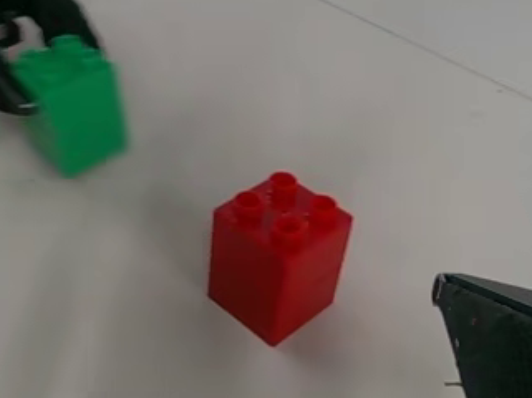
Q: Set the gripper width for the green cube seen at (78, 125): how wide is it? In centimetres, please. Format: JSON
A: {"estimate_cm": 3.4}
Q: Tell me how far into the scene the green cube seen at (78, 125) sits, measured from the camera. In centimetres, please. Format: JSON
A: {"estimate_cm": 25.5}
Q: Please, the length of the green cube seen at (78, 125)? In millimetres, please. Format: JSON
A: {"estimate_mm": 52}
